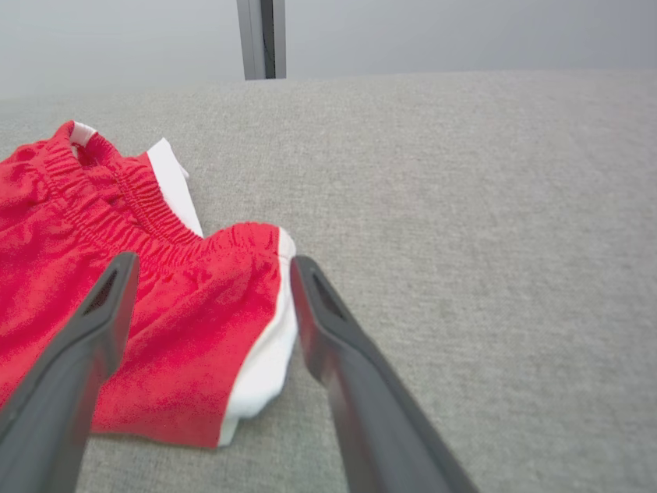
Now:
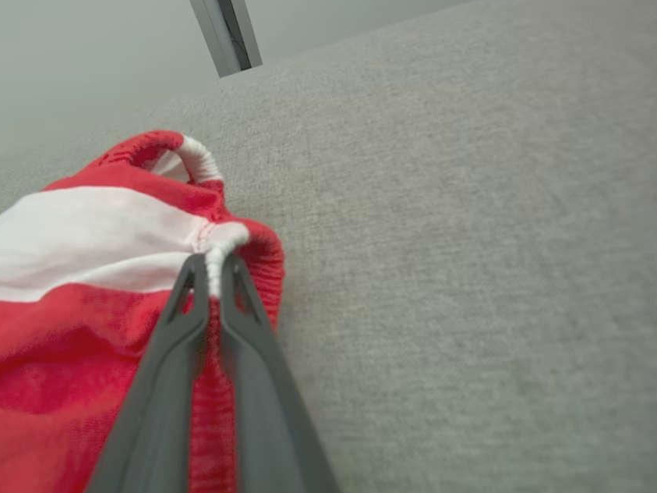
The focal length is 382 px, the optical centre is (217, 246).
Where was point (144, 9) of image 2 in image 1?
[194, 0]
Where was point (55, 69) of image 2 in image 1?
[96, 31]
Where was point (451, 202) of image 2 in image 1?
[423, 205]
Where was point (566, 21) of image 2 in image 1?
[537, 103]
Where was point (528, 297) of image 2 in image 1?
[458, 268]
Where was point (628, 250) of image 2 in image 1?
[528, 253]
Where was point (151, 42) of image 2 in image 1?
[192, 31]
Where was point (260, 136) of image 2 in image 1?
[290, 132]
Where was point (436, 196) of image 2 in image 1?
[414, 199]
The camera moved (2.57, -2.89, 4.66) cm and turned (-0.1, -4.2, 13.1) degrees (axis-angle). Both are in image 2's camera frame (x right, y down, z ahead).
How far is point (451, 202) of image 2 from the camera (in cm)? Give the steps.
In image 1: (423, 205)
Lens distortion: small
Without the rotation = (423, 205) rotated by (0.1, 4.2, -13.1) degrees = (445, 152)
Shift in y = 152 - 202 = -50 px
Pixels from centre = 152 - 246 = -94 px
Depth = (focal length × move down - pixels from centre × move ahead) / shift = (382 × (-2.89) - (-94) × 4.66) / (-50) = (-1103.98 - (-438.04)) / (-50) = -665.94 / (-50) = 13.3 cm
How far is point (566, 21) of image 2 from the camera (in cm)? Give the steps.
In image 1: (537, 103)
Lens distortion: too large to triangulate
Estimated depth ≈ 18.4 cm
